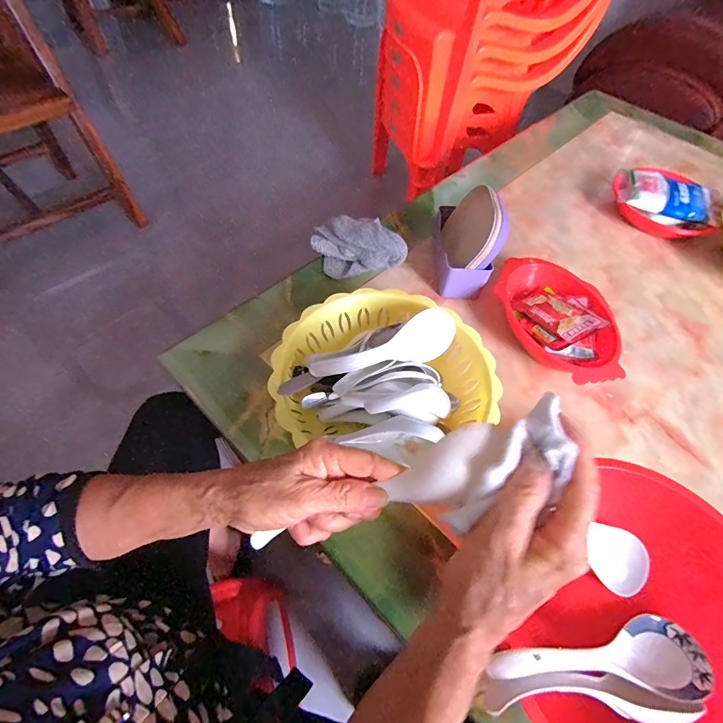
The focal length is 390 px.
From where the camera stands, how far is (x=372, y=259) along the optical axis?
59.8cm

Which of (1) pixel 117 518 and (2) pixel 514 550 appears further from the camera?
(1) pixel 117 518

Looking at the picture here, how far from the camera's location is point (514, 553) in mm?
213

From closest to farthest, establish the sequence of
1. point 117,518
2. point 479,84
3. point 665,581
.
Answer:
point 117,518 → point 665,581 → point 479,84

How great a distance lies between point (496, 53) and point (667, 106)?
688 mm

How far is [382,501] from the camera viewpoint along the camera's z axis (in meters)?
0.266

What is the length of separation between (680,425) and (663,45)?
1412 mm

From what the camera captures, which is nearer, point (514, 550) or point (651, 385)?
point (514, 550)

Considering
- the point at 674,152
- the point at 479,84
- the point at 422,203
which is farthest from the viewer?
the point at 479,84

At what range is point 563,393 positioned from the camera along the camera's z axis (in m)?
0.506

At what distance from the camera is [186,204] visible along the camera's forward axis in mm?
1692

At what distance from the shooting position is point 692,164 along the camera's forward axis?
35.02 inches

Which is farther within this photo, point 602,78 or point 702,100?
point 602,78

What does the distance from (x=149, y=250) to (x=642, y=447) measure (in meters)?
1.632

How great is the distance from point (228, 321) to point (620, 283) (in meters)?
0.622

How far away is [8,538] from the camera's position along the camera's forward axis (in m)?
0.272

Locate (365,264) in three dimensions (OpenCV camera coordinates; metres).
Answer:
(0.006, -0.150, 0.609)

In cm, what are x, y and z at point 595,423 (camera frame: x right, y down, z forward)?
(29.2, 7.7, 48.8)

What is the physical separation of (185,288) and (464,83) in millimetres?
1239

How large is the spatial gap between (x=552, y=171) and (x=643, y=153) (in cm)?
27.8

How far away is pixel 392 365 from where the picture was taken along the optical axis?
1.528 feet

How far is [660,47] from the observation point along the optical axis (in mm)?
1238

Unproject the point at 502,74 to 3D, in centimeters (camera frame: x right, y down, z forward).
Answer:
(38.4, -78.2, 106.7)
